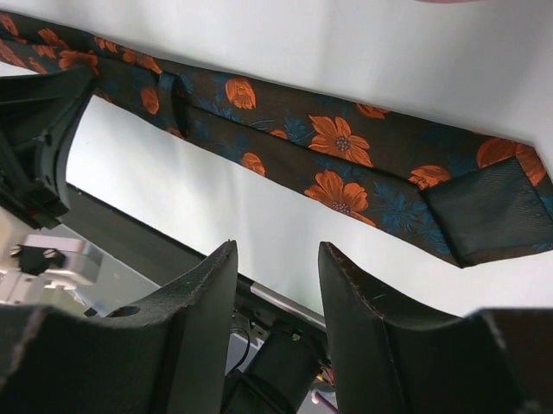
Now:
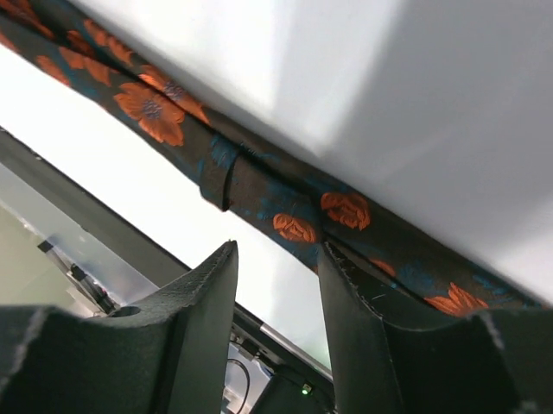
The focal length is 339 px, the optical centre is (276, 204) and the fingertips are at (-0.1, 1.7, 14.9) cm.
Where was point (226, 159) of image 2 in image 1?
[168, 83]
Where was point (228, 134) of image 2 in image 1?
[169, 70]
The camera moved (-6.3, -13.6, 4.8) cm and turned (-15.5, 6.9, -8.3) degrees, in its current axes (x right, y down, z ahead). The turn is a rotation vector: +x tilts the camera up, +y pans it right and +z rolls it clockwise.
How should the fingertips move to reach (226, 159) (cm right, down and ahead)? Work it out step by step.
Same point in image 1: (168, 83)
Lens distortion: small
With the camera's turn undone = (168, 83) rotated by (15.5, -6.9, 8.3) degrees = (129, -66)
Disparity in y = -66 - 159 = -225 px
Pixels from centre = -66 - 204 = -270 px
Depth = (focal length * move down - pixels from centre * move ahead) / disparity = (339 * (-13.6) - (-270) * 4.8) / (-225) = (-4610.4 - (-1296)) / (-225) = -3314.4 / (-225) = 14.7 cm
Right of the camera = (x - centre x) * depth / focal length = (226 - 276) * 14.7 / 339 = -2.2 cm
Down from the camera = (y - centre y) * depth / focal length = (159 - 204) * 14.7 / 339 = -2.0 cm
From the fingertips = (right, down, depth) - fingertips = (-2.2, -2.0, 14.7) - (-0.1, 1.7, 14.9) = (-2.1, -3.7, -0.2) cm
Between the fingers? no
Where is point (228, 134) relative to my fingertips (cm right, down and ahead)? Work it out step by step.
Same point in image 1: (169, 70)
Lens distortion: small
With the camera's turn undone = (169, 70) rotated by (15.5, -6.9, 8.3) degrees = (131, -85)
Disparity in y = -85 - 134 = -219 px
Pixels from centre = -85 - 204 = -289 px
Depth = (focal length * move down - pixels from centre * move ahead) / disparity = (339 * (-13.6) - (-289) * 4.8) / (-219) = (-4610.4 - (-1387.2)) / (-219) = -3223.2 / (-219) = 14.7 cm
Right of the camera = (x - centre x) * depth / focal length = (228 - 276) * 14.7 / 339 = -2.1 cm
Down from the camera = (y - centre y) * depth / focal length = (134 - 204) * 14.7 / 339 = -3.0 cm
From the fingertips = (right, down, depth) - fingertips = (-2.1, -3.0, 14.7) - (-0.1, 1.7, 14.9) = (-2.0, -4.7, -0.2) cm
Between the fingers? no
